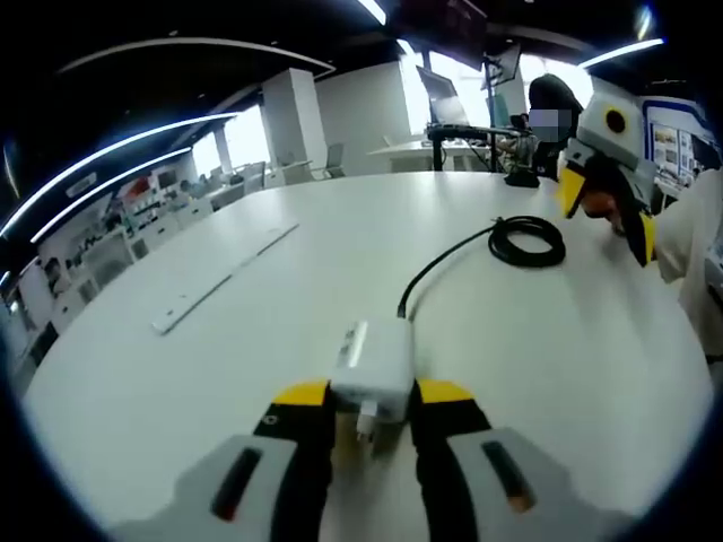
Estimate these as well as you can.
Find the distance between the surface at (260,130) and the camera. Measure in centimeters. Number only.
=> 453.7
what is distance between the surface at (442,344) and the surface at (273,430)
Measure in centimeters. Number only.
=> 11.6
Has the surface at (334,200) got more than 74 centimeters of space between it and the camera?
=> no
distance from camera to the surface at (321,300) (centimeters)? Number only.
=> 20.7
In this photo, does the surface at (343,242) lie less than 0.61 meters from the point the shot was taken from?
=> yes
